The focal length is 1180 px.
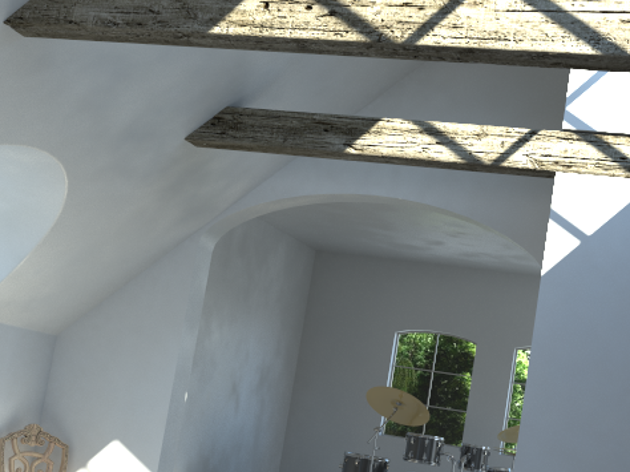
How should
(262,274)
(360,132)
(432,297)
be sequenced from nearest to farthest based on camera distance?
(360,132)
(262,274)
(432,297)

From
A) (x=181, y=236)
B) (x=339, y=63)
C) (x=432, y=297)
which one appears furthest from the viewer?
(x=432, y=297)

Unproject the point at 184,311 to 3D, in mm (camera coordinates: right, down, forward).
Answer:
(-952, 554, 8618)

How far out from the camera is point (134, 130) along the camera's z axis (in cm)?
707

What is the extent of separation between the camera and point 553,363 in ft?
21.0

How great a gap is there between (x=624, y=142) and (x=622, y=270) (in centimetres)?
73

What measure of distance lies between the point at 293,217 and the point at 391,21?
6.93 metres

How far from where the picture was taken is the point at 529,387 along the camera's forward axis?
21.1ft

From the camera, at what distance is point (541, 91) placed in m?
8.07

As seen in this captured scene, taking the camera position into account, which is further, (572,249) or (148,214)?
(148,214)

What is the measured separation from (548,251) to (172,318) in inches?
125

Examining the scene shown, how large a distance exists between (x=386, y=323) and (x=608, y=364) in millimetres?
7212

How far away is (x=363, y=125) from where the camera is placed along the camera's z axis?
7.08m

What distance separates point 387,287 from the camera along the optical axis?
13563mm

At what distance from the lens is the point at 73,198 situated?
736 cm

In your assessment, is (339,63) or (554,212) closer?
(554,212)

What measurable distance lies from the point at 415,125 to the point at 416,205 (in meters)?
1.45

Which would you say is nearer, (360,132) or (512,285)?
(360,132)

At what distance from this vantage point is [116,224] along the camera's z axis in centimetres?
794

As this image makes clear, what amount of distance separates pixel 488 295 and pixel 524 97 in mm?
5330

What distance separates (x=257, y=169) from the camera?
8.38 meters

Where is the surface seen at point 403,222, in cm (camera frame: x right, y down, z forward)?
(84, -12, 1111)

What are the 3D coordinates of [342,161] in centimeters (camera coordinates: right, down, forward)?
(20, -53, 845)
